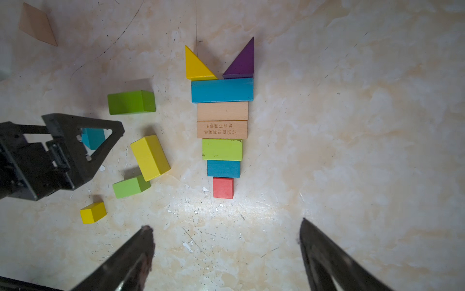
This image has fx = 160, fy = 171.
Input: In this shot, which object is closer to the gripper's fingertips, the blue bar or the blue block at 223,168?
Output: the blue block
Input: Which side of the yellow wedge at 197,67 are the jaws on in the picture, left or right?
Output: right
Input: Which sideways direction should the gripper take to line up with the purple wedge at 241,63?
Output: right
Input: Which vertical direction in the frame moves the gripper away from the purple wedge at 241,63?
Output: down
